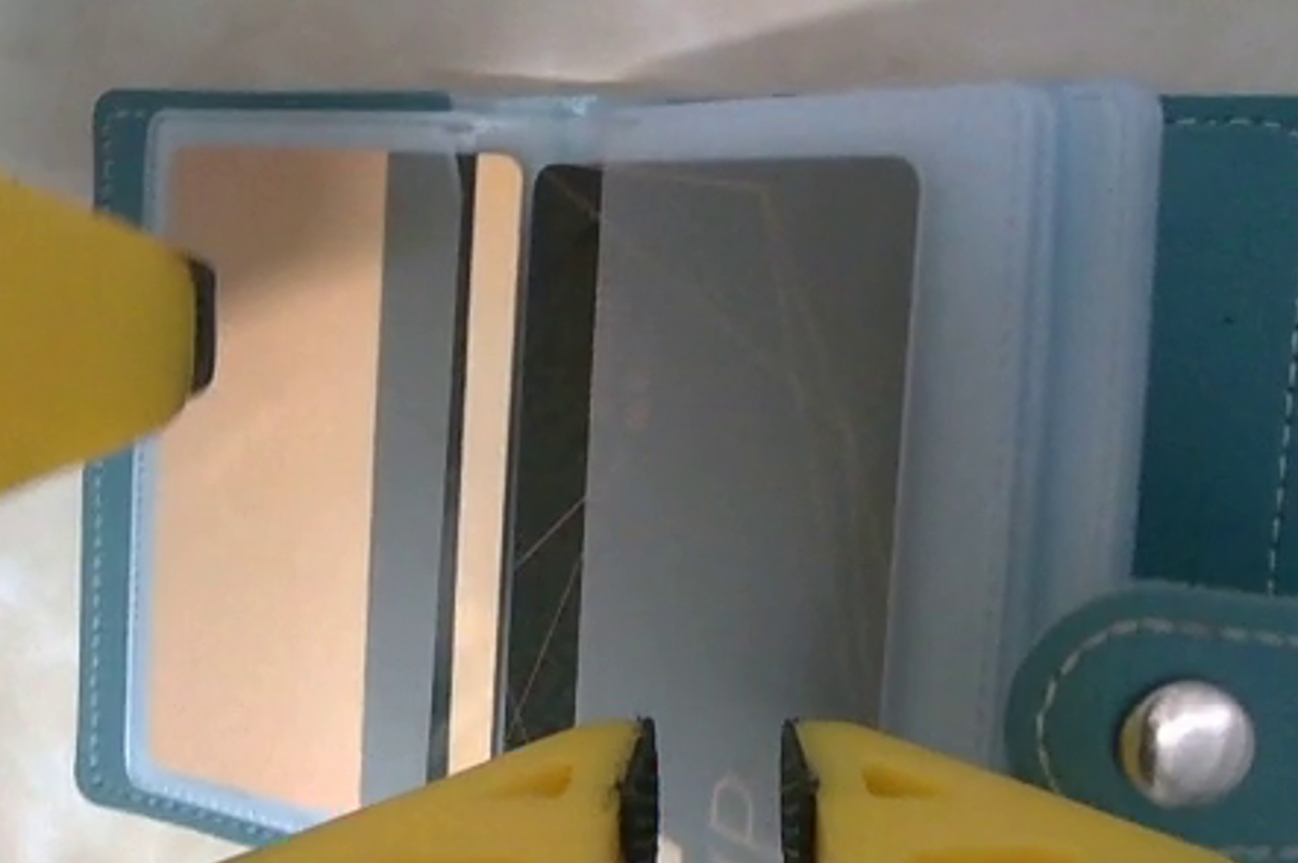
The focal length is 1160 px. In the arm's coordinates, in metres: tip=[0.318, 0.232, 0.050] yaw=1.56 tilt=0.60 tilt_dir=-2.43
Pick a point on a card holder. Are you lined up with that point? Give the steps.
Card holder: pixel (1228, 388)
Spot straight below the gripper: (793, 713)
Offset right in the image: about 0.038 m
Offset up in the image: about 0.030 m
Image right, in the arm's axes = (cos(yaw), sin(yaw)) = (cos(1.56), sin(1.56)) = (0.011, 1.000)
Image up, in the arm's axes = (-sin(yaw), cos(yaw)) = (-1.000, 0.011)
Move = offset right * image right + offset up * image up = 0.038 * (0.011, 1.000) + 0.030 * (-1.000, 0.011) = (-0.030, 0.038) m
Goal = tip + move = (0.318, 0.232) + (-0.030, 0.038) = (0.288, 0.270) m
Length of the move = sqrt((-0.030)^2 + 0.038^2) = 0.048 m
Lined up (within 0.02 m)? 0.048 >= 0.02, so no
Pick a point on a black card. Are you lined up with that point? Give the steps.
Black card: pixel (553, 476)
Spot straight below the gripper: (793, 713)
Offset right in the image: about -0.033 m
Offset up in the image: about 0.020 m
Image right, in the arm's axes = (cos(yaw), sin(yaw)) = (cos(1.56), sin(1.56)) = (0.011, 1.000)
Image up, in the arm's axes = (-sin(yaw), cos(yaw)) = (-1.000, 0.011)
Move = offset right * image right + offset up * image up = -0.033 * (0.011, 1.000) + 0.020 * (-1.000, 0.011) = (-0.020, -0.033) m
Goal = tip + move = (0.318, 0.232) + (-0.020, -0.033) = (0.298, 0.199) m
Length of the move = sqrt((-0.020)^2 + (-0.033)^2) = 0.039 m
Lined up (within 0.02 m)? 0.039 >= 0.02, so no
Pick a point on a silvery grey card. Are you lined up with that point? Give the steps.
Silvery grey card: pixel (759, 476)
Spot straight below the gripper: (793, 713)
Offset right in the image: about -0.004 m
Offset up in the image: about 0.022 m
Image right, in the arm's axes = (cos(yaw), sin(yaw)) = (cos(1.56), sin(1.56)) = (0.011, 1.000)
Image up, in the arm's axes = (-sin(yaw), cos(yaw)) = (-1.000, 0.011)
Move = offset right * image right + offset up * image up = -0.004 * (0.011, 1.000) + 0.022 * (-1.000, 0.011) = (-0.022, -0.004) m
Goal = tip + move = (0.318, 0.232) + (-0.022, -0.004) = (0.296, 0.228) m
Length of the move = sqrt((-0.022)^2 + (-0.004)^2) = 0.022 m
Lined up (within 0.02 m)? 0.022 >= 0.02, so no
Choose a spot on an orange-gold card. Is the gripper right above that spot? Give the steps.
Orange-gold card: pixel (274, 506)
Spot straight below the gripper: (793, 713)
Offset right in the image: about -0.076 m
Offset up in the image: about 0.013 m
Image right, in the arm's axes = (cos(yaw), sin(yaw)) = (cos(1.56), sin(1.56)) = (0.011, 1.000)
Image up, in the arm's axes = (-sin(yaw), cos(yaw)) = (-1.000, 0.011)
Move = offset right * image right + offset up * image up = -0.076 * (0.011, 1.000) + 0.013 * (-1.000, 0.011) = (-0.014, -0.076) m
Goal = tip + move = (0.318, 0.232) + (-0.014, -0.076) = (0.304, 0.156) m
Length of the move = sqrt((-0.014)^2 + (-0.076)^2) = 0.077 m
Lined up (within 0.02 m)? 0.077 >= 0.02, so no
